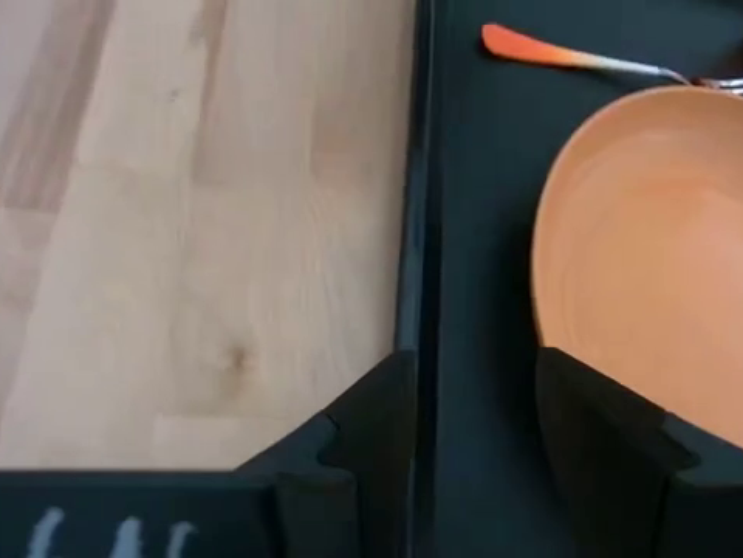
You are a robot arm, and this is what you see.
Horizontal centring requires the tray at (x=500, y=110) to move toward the left.
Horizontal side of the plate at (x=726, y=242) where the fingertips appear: left
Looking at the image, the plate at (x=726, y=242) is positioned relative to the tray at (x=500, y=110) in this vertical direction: down.
